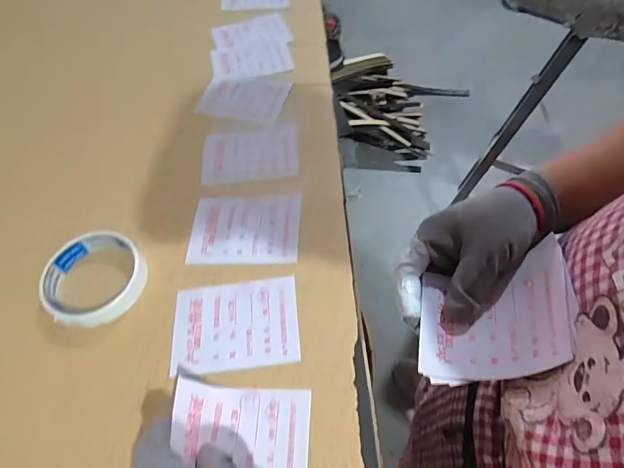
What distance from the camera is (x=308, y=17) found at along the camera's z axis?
1.958 feet

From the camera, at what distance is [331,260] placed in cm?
37.7

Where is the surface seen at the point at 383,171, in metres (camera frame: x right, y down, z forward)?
(0.272, -0.236, 1.545)

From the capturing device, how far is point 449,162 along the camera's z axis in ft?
5.077

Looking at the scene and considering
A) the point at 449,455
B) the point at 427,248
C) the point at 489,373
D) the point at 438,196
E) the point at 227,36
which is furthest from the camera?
the point at 438,196

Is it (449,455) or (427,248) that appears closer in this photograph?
(427,248)

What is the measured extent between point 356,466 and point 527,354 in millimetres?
142

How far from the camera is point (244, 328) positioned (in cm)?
34.9

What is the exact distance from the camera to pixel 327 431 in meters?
0.305

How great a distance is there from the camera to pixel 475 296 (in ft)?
0.938

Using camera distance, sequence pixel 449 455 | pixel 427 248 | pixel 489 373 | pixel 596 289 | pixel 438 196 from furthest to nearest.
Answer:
1. pixel 438 196
2. pixel 449 455
3. pixel 427 248
4. pixel 489 373
5. pixel 596 289

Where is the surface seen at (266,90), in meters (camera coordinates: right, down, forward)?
(-0.057, -0.181, 0.519)

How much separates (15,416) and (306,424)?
0.231 metres

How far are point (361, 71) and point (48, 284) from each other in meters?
1.583

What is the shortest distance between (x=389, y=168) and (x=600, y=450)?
1.424 metres

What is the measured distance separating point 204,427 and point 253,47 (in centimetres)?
48.0

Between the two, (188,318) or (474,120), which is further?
(474,120)

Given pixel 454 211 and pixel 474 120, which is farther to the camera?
pixel 474 120

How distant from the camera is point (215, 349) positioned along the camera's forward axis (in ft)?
1.118

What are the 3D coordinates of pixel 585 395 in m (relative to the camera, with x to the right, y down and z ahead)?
(0.135, 0.080, 0.196)

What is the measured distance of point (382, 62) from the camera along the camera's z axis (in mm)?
1784

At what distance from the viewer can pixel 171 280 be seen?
39.2 centimetres

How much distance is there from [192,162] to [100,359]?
8.70 inches
